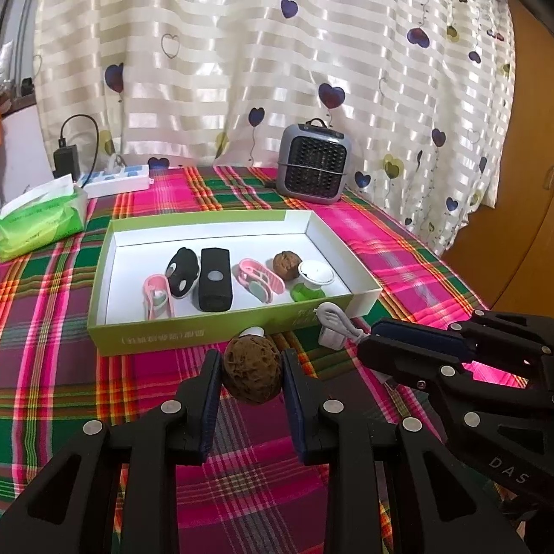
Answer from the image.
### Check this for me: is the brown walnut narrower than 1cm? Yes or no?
no

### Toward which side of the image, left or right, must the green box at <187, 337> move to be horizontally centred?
right

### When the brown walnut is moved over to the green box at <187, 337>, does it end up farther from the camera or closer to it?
farther

